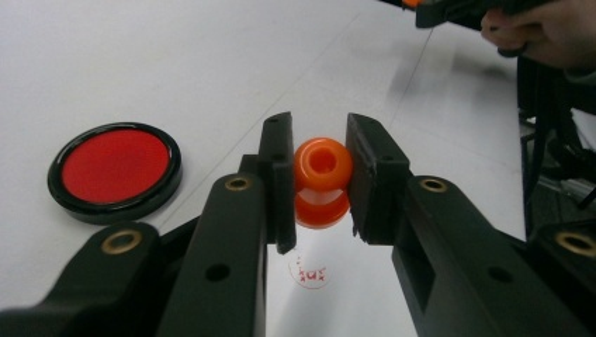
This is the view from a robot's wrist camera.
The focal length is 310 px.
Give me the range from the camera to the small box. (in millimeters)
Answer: No small box in view, so I can't say.
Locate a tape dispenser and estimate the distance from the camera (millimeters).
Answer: I can't answer that: there isn't a tape dispenser in the photo.
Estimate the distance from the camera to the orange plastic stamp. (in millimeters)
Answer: It's 93 millimetres away.
